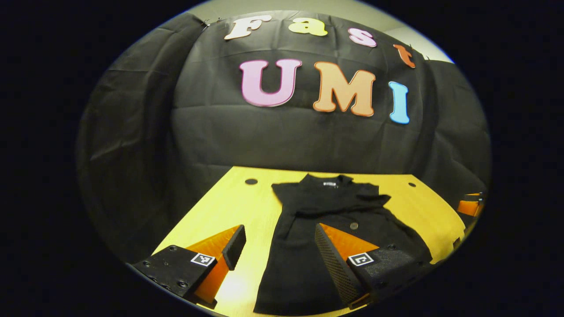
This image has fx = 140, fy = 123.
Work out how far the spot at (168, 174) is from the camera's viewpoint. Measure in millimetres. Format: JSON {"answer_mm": 622}
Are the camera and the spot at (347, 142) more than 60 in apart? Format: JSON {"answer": false}
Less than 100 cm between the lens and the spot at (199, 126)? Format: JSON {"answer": true}
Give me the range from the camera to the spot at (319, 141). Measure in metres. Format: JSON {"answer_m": 0.689}
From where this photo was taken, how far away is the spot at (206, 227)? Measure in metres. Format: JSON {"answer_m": 0.278}
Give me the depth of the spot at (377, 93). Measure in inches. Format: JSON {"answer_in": 22.4}
